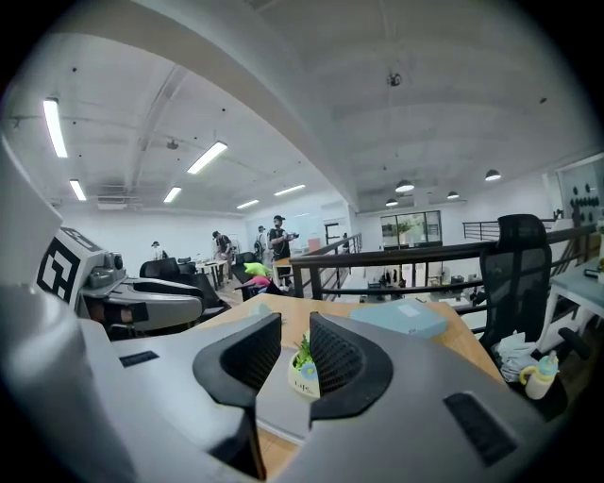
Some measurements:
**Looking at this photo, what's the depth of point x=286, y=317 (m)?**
Close to 0.689 m.

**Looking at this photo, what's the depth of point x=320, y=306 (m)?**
Close to 0.772 m.

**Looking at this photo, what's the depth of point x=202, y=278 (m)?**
Close to 1.345 m.

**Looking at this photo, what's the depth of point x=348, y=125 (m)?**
Close to 2.559 m.

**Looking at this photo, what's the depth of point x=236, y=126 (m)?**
Close to 2.341 m.

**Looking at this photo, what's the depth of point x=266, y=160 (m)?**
Close to 3.887 m.

